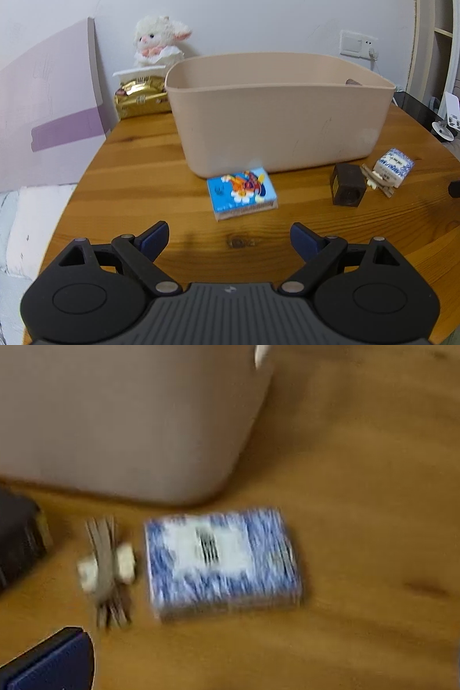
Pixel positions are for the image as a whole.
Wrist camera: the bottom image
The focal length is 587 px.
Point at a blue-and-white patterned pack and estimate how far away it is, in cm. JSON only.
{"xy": [220, 561], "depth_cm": 25.0}
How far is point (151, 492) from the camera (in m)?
0.284
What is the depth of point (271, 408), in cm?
37.1
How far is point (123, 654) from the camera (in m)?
0.237
